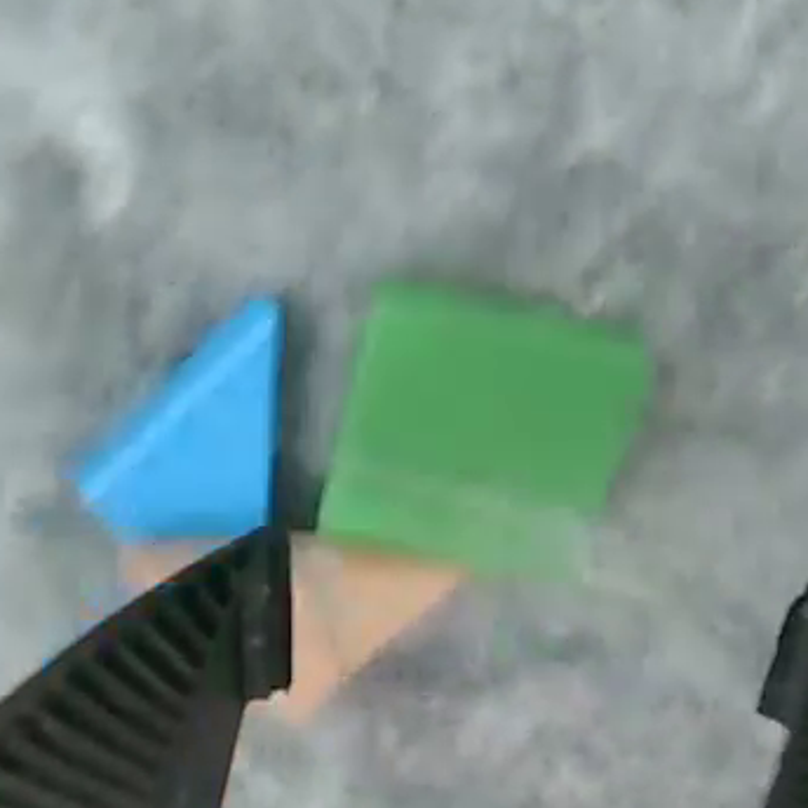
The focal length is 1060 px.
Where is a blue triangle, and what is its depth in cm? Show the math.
Location: (193, 442)
Edge pixels: (165, 384), (277, 495)
Apparent span = sqrt((277 - 165)**2 + (495 - 384)**2) = 158 px
Real span ~ 2.1 cm
Depth = focal length * real span / apparent span = 1060 * 2.1 / 158 = 14.1 cm
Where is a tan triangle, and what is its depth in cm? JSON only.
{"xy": [358, 616], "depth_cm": 14.3}
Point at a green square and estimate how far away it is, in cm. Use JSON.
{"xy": [482, 419], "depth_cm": 13.2}
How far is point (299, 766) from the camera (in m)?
0.16
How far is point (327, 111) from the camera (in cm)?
12.4
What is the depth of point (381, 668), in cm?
15.7
